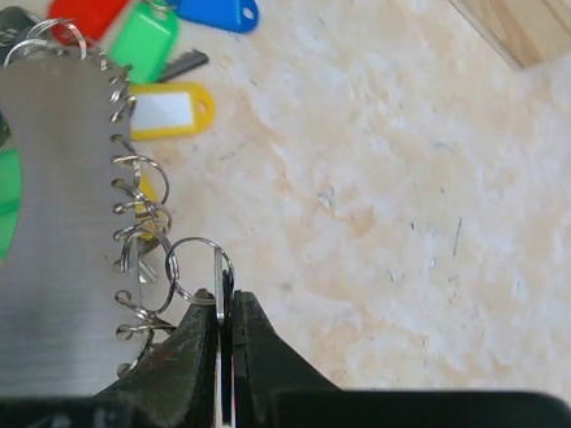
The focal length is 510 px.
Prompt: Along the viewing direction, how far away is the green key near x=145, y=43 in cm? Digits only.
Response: 21.3

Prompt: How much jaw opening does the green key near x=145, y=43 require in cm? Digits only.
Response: 2.1

